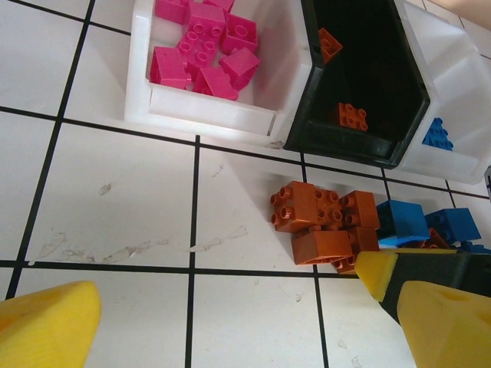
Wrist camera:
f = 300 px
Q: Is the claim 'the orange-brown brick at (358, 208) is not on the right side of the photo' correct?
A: No
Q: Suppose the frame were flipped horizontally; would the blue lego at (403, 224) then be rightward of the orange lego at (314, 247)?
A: No
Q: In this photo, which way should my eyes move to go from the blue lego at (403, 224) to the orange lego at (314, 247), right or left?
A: Left
